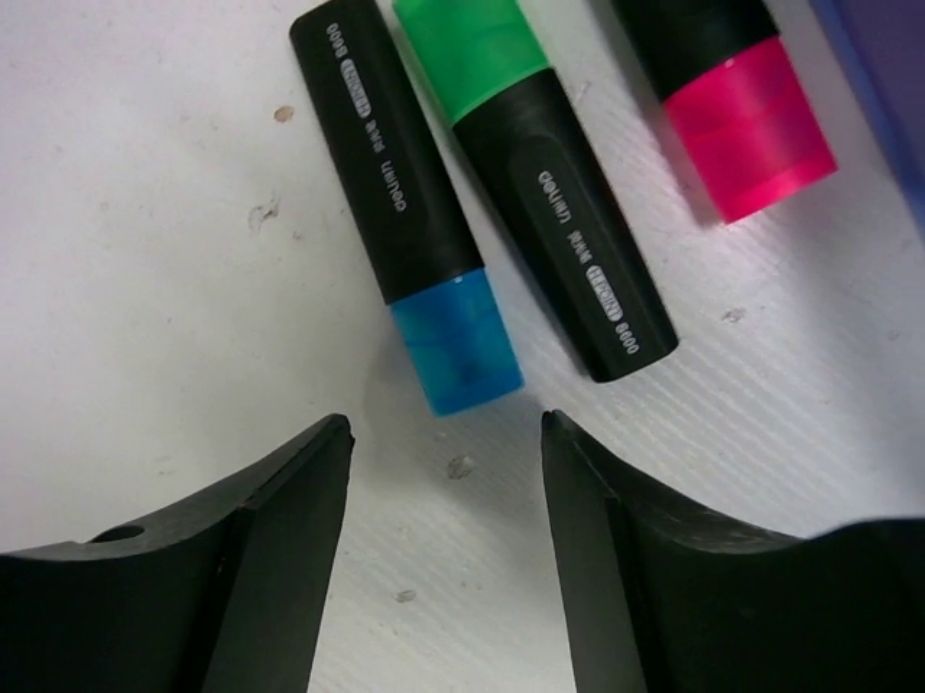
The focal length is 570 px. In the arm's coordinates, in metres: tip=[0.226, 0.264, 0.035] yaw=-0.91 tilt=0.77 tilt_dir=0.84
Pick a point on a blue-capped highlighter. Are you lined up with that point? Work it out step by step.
Blue-capped highlighter: pixel (419, 241)
Where the gripper would land if it went straight down: (447, 421)
Error right in the picture ≈ -0.005 m
Error up in the picture ≈ 0.047 m
Picture right, in the arm's axes = (cos(yaw), sin(yaw)) = (cos(-0.91), sin(-0.91)) = (0.614, -0.790)
Picture up, in the arm's axes = (-sin(yaw), cos(yaw)) = (0.790, 0.614)
Move = error right * picture right + error up * picture up = -0.005 * (0.614, -0.790) + 0.047 * (0.790, 0.614) = (0.034, 0.033) m
Target = tip + move = (0.226, 0.264) + (0.034, 0.033) = (0.260, 0.297) m
Length of the move = sqrt(0.034^2 + 0.033^2) = 0.047 m
Lined up (within 0.02 m)? 0.047 >= 0.02, so no
